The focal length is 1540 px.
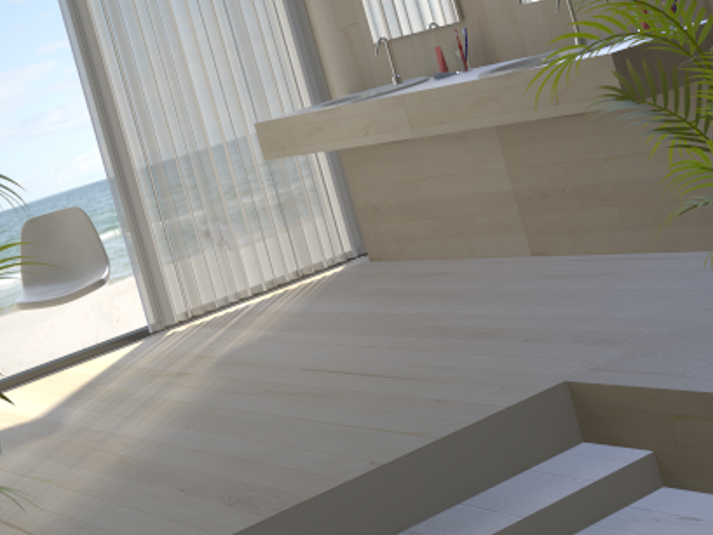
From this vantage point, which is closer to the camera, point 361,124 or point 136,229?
point 361,124

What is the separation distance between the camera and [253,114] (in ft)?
23.1

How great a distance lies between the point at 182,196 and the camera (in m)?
6.86

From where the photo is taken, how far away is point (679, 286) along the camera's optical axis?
5042mm

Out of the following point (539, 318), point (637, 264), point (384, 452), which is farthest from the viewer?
point (637, 264)

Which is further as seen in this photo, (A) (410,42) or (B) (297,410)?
(A) (410,42)

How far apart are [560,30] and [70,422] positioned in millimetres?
2329

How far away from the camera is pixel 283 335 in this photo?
606cm

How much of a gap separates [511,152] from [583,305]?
1172mm

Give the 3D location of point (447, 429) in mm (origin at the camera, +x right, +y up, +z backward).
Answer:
(233, -413, -4141)

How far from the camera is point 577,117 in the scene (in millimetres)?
5770

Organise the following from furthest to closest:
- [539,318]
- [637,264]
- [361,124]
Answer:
1. [361,124]
2. [637,264]
3. [539,318]

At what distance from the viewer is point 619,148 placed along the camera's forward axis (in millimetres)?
5642

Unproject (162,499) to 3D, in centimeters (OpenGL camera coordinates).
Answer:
(-52, -61, -422)

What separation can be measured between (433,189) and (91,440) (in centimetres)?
213

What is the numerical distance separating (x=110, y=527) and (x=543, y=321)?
1652mm

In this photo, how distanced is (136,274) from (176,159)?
1.75 ft

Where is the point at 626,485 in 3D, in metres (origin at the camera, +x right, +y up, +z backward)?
(0.67, -0.53, -4.04)

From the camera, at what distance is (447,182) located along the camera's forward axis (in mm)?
6584

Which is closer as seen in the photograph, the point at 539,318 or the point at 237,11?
the point at 539,318

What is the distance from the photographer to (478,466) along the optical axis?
4.13 metres

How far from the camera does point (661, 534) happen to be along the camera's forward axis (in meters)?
3.80

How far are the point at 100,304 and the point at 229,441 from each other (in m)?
12.6
